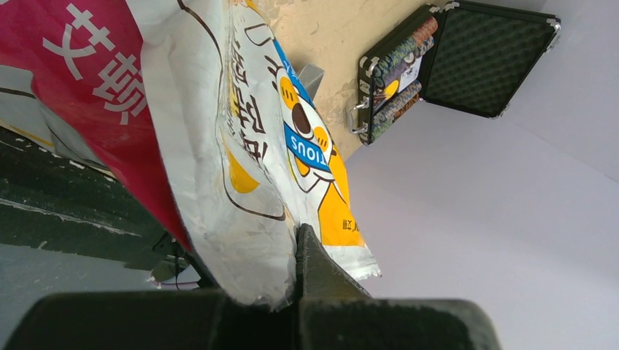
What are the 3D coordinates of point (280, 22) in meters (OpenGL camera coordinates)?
(-0.044, 0.203, -0.406)

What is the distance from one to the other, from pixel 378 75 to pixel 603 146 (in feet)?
1.917

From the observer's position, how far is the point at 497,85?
0.723 m

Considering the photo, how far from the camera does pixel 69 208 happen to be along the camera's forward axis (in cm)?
35.8

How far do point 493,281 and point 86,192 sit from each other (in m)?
0.798

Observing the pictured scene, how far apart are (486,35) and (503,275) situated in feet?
1.740

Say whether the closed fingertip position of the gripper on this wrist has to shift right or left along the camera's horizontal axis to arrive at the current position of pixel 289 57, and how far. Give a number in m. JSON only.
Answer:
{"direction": "left", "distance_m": 0.028}

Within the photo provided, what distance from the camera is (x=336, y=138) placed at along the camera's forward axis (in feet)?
2.485

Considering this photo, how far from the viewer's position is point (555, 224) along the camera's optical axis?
2.403 ft

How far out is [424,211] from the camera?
2.650ft

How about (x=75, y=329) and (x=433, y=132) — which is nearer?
(x=75, y=329)

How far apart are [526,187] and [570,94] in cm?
22.9

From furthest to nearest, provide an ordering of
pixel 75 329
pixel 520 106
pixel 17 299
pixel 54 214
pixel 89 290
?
pixel 520 106
pixel 89 290
pixel 17 299
pixel 54 214
pixel 75 329

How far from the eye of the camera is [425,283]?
74.7cm

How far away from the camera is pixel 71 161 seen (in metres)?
0.327

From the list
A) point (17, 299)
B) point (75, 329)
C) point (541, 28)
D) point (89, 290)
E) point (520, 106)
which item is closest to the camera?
point (75, 329)

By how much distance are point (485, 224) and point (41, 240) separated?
84.2 centimetres

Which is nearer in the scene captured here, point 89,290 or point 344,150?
point 89,290

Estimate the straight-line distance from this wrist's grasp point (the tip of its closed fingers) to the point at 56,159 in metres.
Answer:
0.306

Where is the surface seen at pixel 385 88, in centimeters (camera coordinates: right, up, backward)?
(15.9, 20.0, -70.2)

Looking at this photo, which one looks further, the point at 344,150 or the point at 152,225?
the point at 344,150

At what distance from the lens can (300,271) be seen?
3.49 inches

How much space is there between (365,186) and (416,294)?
303mm

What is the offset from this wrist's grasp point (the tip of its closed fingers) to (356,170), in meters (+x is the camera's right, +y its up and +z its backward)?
(0.128, 0.044, -0.743)

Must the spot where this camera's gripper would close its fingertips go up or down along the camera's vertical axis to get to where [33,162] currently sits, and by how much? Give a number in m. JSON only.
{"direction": "up", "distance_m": 0.039}

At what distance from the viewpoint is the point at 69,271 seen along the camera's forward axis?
41.5 centimetres

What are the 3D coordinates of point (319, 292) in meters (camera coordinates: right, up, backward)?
(0.001, -0.027, -0.073)
